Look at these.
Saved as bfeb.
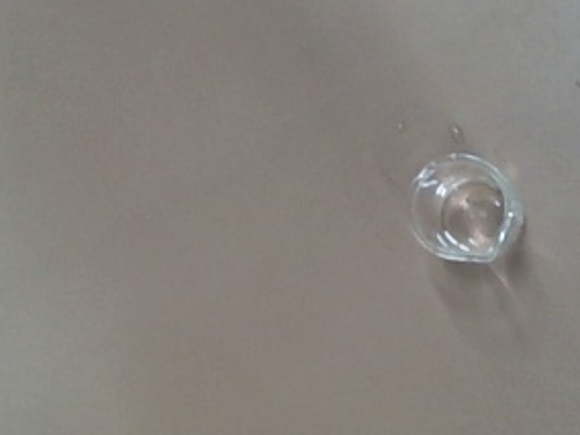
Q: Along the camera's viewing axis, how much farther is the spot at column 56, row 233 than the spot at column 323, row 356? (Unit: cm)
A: Estimated 8.3cm.
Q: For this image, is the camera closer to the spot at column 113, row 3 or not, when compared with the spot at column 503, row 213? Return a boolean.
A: false
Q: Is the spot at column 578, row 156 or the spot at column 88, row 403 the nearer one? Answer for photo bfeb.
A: The nearer one is the spot at column 578, row 156.
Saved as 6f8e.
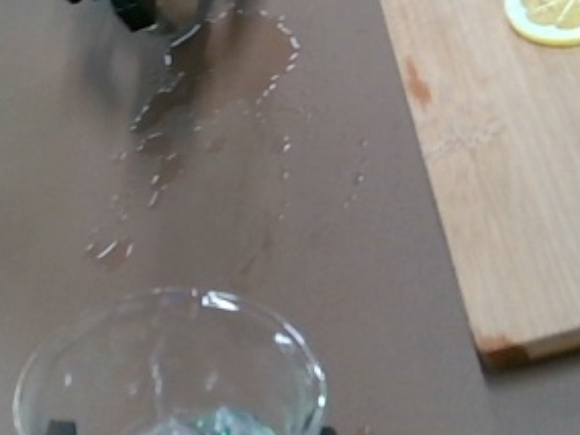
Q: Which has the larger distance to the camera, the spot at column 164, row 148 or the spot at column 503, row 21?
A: The spot at column 164, row 148 is farther.
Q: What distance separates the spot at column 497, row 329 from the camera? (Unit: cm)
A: The camera is 28.2cm from the spot at column 497, row 329.
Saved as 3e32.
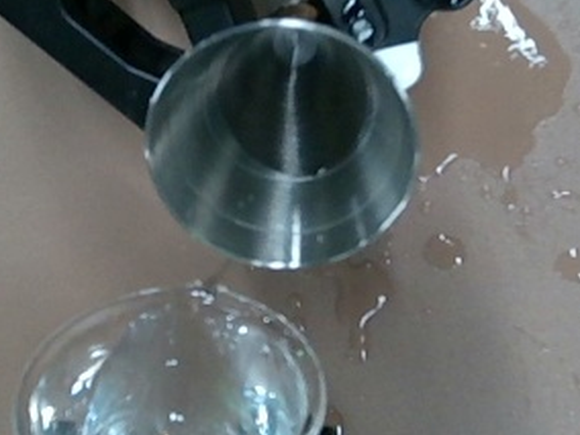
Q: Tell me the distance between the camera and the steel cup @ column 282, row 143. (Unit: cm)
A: Close to 15.6cm.
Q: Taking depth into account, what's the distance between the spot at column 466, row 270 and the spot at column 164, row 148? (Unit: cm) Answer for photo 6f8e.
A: I get 20.0cm.
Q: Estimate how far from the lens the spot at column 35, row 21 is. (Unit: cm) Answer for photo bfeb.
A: The spot at column 35, row 21 sits about 55.2cm away.
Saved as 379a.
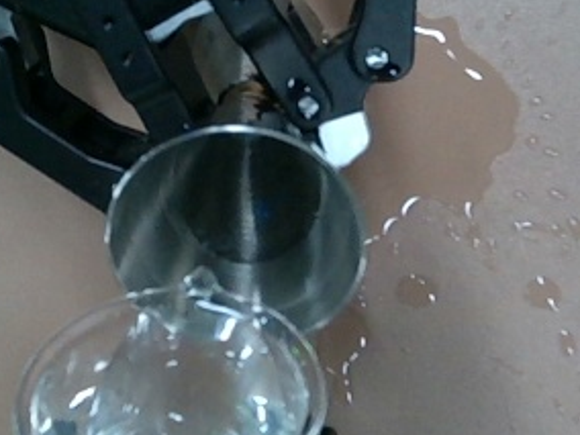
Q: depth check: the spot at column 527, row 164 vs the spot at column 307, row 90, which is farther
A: That would be the spot at column 527, row 164.
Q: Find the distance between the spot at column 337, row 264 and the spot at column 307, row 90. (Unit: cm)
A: Roughly 3.7cm.
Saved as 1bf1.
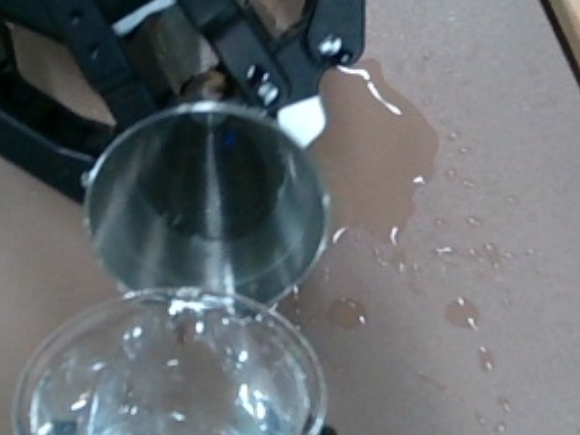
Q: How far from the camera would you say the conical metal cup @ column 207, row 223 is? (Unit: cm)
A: Estimated at 18.0cm.
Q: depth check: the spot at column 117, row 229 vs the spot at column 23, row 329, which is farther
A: The spot at column 23, row 329 is the farther one.
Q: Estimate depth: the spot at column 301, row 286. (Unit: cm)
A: The camera is 28.2cm from the spot at column 301, row 286.
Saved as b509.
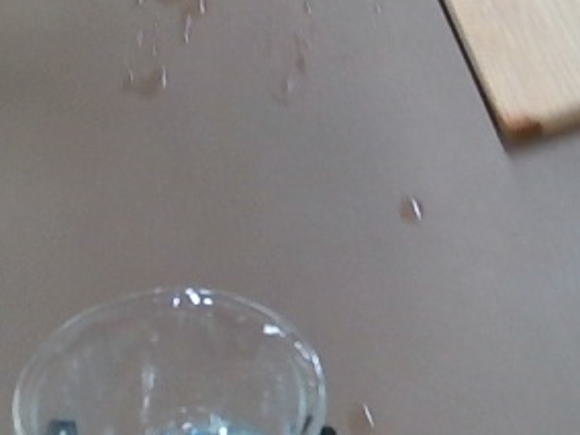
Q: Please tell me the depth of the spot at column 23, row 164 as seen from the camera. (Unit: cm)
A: I'd say 45.8cm.
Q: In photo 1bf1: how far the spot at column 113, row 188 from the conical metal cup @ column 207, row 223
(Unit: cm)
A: My estimate is 2.4cm.
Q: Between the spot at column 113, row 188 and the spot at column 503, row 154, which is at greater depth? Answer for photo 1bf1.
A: That's the spot at column 503, row 154.
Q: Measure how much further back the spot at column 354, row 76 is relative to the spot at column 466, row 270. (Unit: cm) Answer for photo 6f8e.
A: 9.9cm farther.
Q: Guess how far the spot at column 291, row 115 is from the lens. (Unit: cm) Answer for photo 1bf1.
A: It's about 17.2cm away.
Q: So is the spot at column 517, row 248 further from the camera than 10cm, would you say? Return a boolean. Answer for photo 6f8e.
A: true
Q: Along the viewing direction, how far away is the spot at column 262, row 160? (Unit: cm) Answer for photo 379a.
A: Roughly 15.8cm.
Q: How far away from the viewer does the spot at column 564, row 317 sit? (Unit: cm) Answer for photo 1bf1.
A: It's roughly 28.0cm from the lens.
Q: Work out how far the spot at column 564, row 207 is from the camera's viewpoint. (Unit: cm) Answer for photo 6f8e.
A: That's 29.4cm.
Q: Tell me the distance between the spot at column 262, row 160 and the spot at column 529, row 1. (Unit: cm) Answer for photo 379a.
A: It's about 12.8cm.
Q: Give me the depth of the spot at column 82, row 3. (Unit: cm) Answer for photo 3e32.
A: Maybe 15.9cm.
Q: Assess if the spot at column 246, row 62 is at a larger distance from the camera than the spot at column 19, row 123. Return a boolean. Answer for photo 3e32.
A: false
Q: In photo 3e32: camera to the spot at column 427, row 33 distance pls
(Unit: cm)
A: The depth is 24.5cm.
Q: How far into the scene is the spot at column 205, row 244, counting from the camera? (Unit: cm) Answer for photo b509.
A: 40.2cm.
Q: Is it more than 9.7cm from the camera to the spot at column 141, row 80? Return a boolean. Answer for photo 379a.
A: true
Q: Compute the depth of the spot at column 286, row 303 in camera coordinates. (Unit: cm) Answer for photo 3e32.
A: The camera is 27.2cm from the spot at column 286, row 303.
